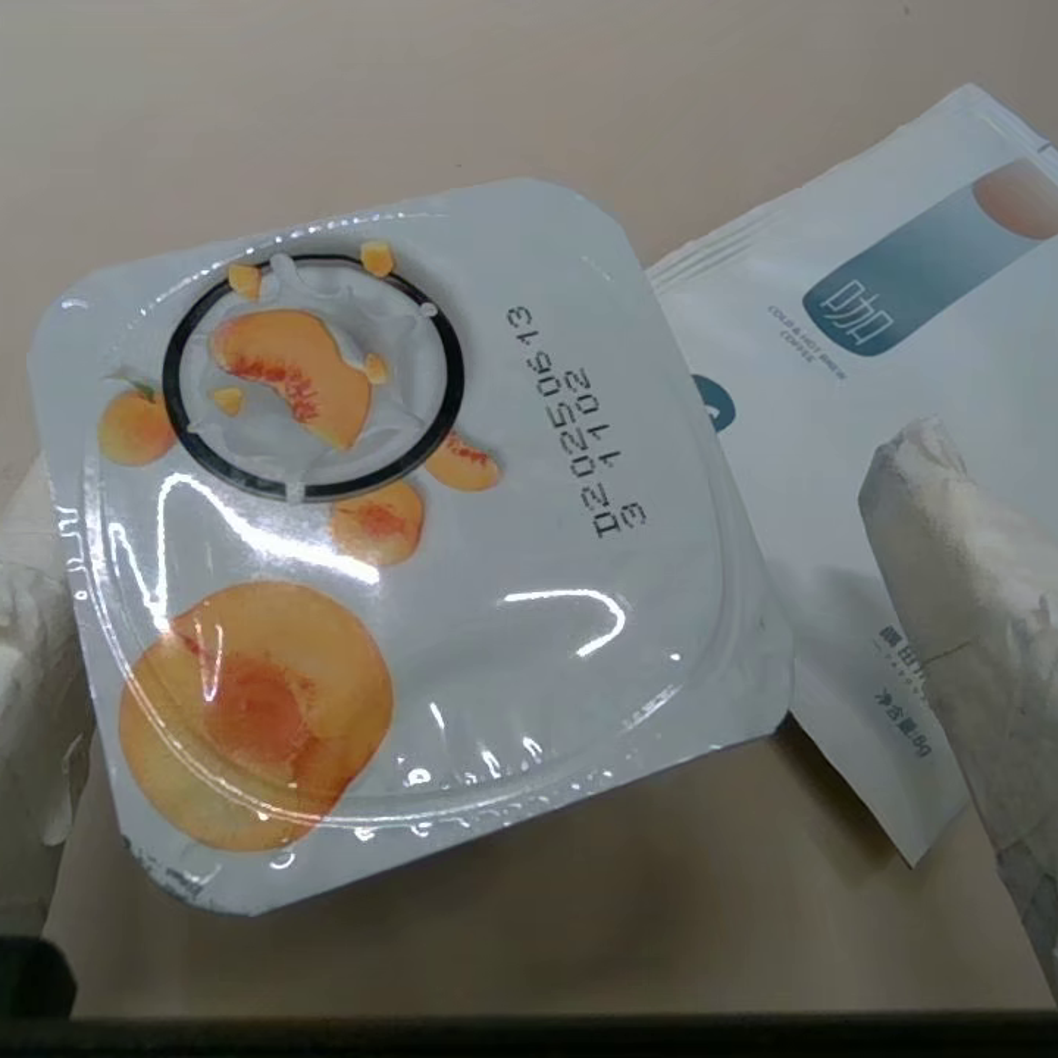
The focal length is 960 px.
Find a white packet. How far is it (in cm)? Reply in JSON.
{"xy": [435, 622], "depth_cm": 8.1}
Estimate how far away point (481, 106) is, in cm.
19.2
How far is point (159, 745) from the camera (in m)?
0.077
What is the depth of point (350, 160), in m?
0.185
